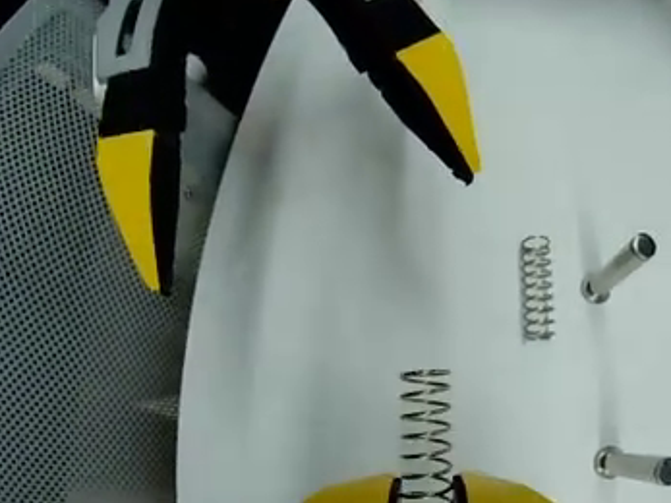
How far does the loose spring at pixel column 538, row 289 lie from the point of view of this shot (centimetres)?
18.9 cm or so.
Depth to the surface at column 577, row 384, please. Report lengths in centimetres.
16.5 cm, roughly.
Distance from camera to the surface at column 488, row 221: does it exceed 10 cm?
Yes
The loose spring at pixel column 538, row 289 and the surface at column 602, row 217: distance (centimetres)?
The distance is about 6.3 cm.
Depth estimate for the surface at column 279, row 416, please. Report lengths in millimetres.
Somewhere near 190 mm.
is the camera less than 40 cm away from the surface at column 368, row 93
Yes
